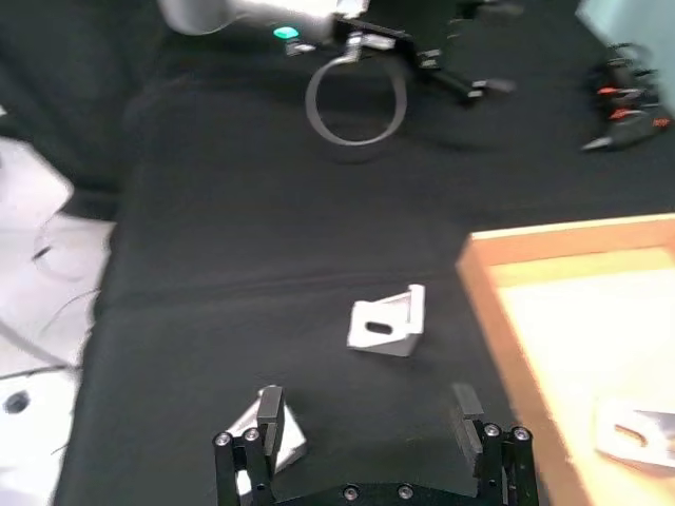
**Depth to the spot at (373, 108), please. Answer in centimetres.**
45

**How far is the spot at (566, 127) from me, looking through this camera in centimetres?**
46

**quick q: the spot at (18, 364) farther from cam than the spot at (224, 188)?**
yes

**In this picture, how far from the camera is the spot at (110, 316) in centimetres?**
29

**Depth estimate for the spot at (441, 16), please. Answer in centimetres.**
32

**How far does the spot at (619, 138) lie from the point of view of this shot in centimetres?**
43

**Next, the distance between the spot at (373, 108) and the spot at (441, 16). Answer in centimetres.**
13

